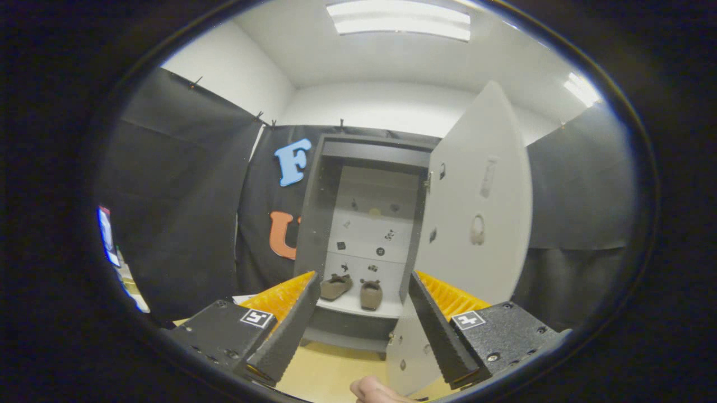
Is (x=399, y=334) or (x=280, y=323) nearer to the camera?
(x=280, y=323)

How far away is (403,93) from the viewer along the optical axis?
51.64 inches

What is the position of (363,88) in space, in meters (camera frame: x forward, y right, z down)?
(1.406, -0.005, -1.286)

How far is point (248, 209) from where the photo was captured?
3.364 feet

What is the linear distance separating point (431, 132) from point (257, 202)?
1.33m

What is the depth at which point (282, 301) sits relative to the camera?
91 millimetres

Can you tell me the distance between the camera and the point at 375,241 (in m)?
0.75

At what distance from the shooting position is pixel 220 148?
2.574ft

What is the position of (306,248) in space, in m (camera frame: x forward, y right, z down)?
(0.543, -0.185, 0.165)

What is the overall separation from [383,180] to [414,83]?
142.2cm

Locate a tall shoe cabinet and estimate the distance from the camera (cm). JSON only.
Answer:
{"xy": [363, 235], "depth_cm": 76.3}

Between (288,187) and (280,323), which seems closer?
(280,323)

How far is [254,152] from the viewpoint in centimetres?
107.4

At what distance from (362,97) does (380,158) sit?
126.4cm

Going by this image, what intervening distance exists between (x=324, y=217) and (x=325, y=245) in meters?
0.15

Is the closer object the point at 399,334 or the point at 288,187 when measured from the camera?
the point at 399,334

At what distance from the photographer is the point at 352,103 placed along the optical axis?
4.506 ft

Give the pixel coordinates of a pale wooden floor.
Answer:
[330, 370]

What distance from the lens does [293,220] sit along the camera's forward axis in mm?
1003
